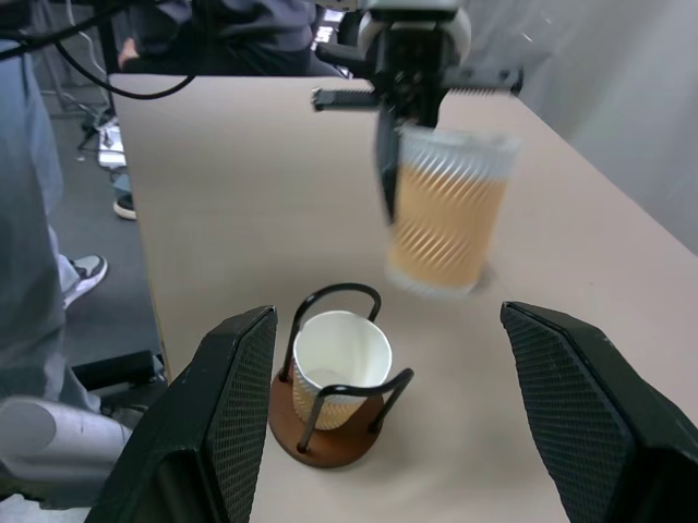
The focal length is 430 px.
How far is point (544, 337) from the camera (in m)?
0.084
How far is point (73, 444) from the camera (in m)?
0.466
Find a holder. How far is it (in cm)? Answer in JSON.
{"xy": [328, 430], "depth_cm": 34.4}
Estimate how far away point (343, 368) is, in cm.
34.7
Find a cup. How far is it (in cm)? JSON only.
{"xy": [446, 213], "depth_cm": 23.9}
